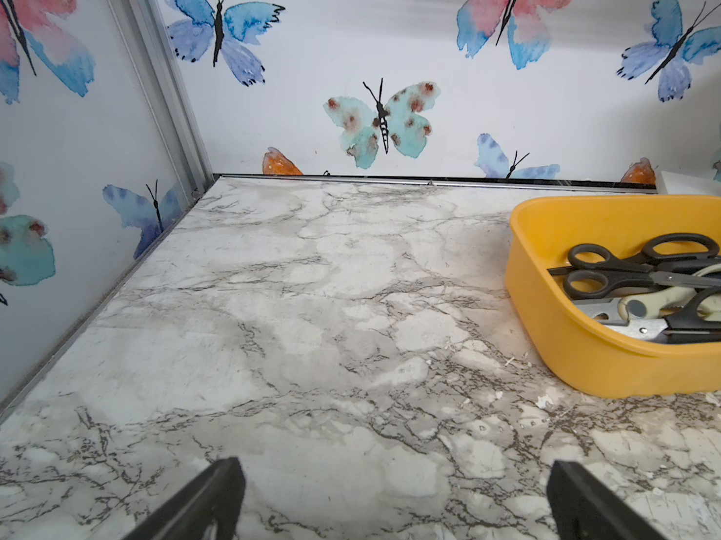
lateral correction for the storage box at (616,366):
Right
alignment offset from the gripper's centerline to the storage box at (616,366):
13.2 centimetres to the right and 3.8 centimetres down
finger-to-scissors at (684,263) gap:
32.4 centimetres
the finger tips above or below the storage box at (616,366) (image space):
Below
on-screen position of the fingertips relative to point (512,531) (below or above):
Above
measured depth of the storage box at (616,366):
19.5 centimetres
